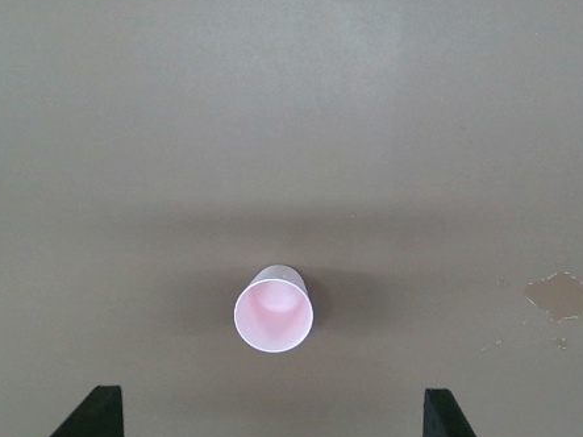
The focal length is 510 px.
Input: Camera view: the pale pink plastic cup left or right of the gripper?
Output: left
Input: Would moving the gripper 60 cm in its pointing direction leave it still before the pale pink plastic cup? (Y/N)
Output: N
